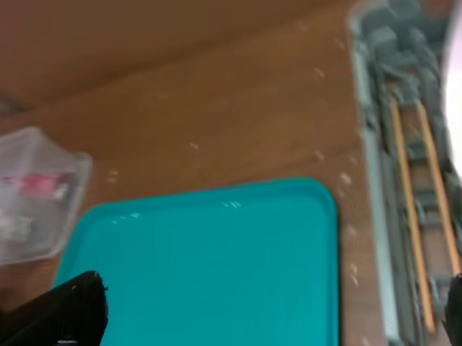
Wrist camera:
The horizontal offset in the image from the tool tip to the grey dish rack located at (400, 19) is 0.135m to the right.
Judging by the wrist camera, the tool tip reaches alignment with the grey dish rack by moving up.
